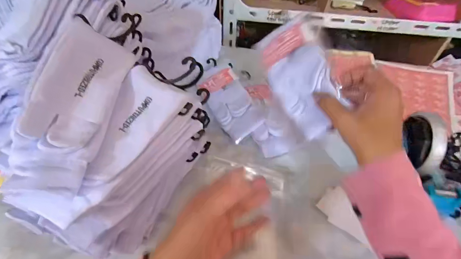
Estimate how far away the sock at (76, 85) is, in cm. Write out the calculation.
Edges: (106, 37), (42, 149)
Actual span ≈ 13.6 cm
Apparent span = √((106 - 42)² + (149 - 37)²) = 129 px
Focal length ≈ 260 px
Depth = focal length · actual span / apparent span = 260 · 13.6 / 129 = 27.4 cm
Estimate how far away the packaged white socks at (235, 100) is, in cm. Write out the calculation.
Edges: (206, 71), (253, 131)
Actual span ≈ 14.2 cm
Apparent span = √((253 - 206)² + (131 - 71)²) = 76 px
Depth = focal length · actual span / apparent span = 260 · 14.2 / 76 = 48.6 cm
